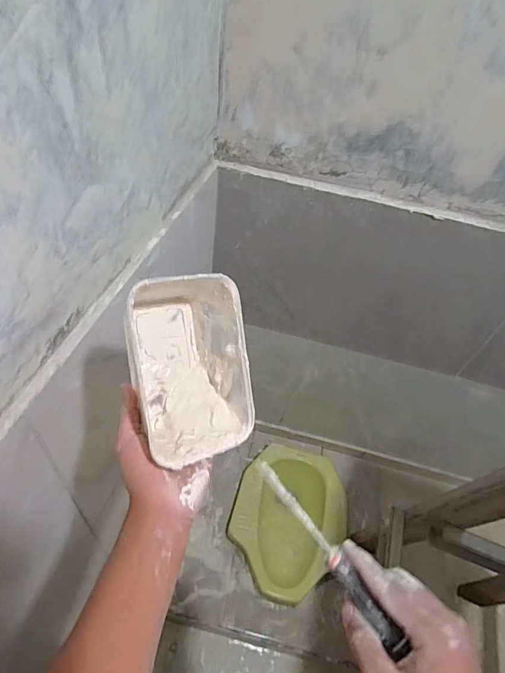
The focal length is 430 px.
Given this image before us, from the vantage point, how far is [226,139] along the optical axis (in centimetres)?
79.9

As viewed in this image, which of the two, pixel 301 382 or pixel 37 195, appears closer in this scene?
pixel 37 195

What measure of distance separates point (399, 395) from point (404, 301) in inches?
15.57

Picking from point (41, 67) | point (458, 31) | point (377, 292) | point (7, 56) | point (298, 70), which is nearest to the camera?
point (7, 56)

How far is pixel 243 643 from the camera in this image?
123.9 cm

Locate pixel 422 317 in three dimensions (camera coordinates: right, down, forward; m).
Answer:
(0.408, -0.048, 1.037)

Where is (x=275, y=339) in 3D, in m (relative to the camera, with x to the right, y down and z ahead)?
(0.067, 0.007, 1.243)

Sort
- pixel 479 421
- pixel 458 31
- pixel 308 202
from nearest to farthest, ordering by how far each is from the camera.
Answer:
pixel 458 31
pixel 308 202
pixel 479 421

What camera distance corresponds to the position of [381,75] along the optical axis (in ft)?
2.234

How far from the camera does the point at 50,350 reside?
502mm

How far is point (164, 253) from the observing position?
0.709m

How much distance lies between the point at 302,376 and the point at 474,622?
874mm

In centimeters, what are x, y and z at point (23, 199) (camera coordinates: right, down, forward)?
(-21.0, -12.6, 37.8)

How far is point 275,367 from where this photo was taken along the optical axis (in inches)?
51.80

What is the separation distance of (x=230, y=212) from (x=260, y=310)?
29.9 cm

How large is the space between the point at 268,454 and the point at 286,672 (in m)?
0.586

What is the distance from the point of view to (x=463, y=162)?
756 mm

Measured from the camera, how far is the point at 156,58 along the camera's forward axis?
0.513 meters

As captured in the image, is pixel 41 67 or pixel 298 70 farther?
pixel 298 70

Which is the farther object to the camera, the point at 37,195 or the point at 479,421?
the point at 479,421

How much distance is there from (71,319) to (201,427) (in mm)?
222

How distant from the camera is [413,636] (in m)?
0.315

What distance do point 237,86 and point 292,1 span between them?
0.501ft
